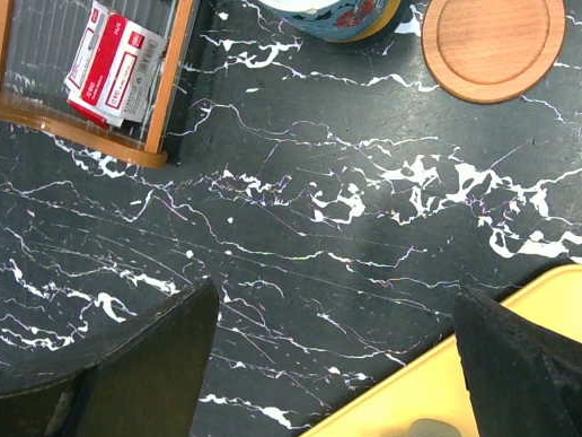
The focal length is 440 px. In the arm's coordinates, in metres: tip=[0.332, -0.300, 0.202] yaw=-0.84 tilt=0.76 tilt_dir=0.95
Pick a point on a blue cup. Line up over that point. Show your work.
Blue cup: at (332, 2)
Where the gripper would land: (389, 230)
Error right in the image ≈ -0.018 m
Error up in the image ≈ 0.121 m
Image right, in the arm's axes = (cos(yaw), sin(yaw)) = (cos(-0.84), sin(-0.84)) = (0.667, -0.745)
Image up, in the arm's axes = (-sin(yaw), cos(yaw)) = (0.745, 0.667)
Move = error right * image right + error up * image up = -0.018 * (0.667, -0.745) + 0.121 * (0.745, 0.667) = (0.078, 0.094) m
New position = tip + move = (0.332, -0.300) + (0.078, 0.094) = (0.410, -0.206) m
Distance to move = sqrt(0.078^2 + 0.094^2) = 0.122 m
Lined up before moving (within 0.02 m)? 0.122 >= 0.02, so no
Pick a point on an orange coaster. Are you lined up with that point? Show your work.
Orange coaster: at (493, 34)
Where the gripper would land: (389, 230)
Error right in the image ≈ 0.066 m
Error up in the image ≈ 0.131 m
Image right, in the arm's axes = (cos(yaw), sin(yaw)) = (cos(-0.84), sin(-0.84)) = (0.667, -0.745)
Image up, in the arm's axes = (-sin(yaw), cos(yaw)) = (0.745, 0.667)
Move = error right * image right + error up * image up = 0.066 * (0.667, -0.745) + 0.131 * (0.745, 0.667) = (0.142, 0.038) m
New position = tip + move = (0.332, -0.300) + (0.142, 0.038) = (0.474, -0.262) m
Distance to move = sqrt(0.142^2 + 0.038^2) = 0.147 m
Lined up (within 0.02 m)? 0.147 >= 0.02, so no
